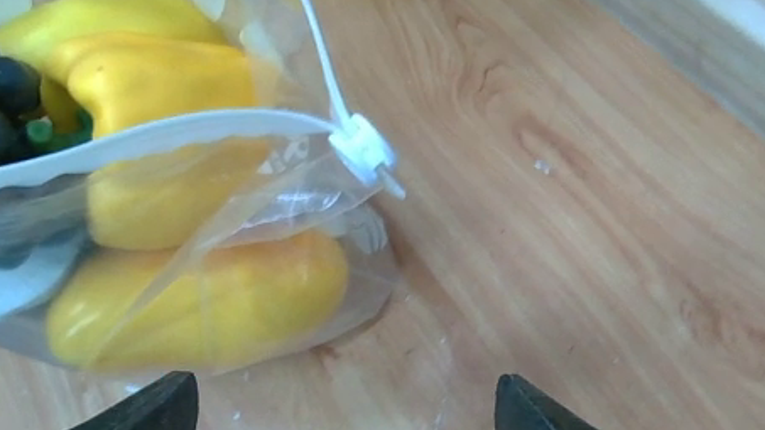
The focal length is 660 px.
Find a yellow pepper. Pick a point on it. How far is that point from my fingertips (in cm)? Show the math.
Where the fingertips would meet: pixel (343, 391), depth ≈ 14.9 cm
Yellow pepper: pixel (247, 301), depth ≈ 23.8 cm
Forward = object depth - fingertip depth = 23.8 - 14.9 = 8.9 cm
Right of the fingertips ≈ -3.9 cm
Down from the fingertips ≈ -2.1 cm
Distance = √(forward² + right² + down²) = √(8.9² + (-3.9)² + (-2.1)²) = 9.9 cm
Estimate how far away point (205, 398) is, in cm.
35.2
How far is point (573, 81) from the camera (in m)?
0.35
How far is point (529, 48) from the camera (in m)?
0.37
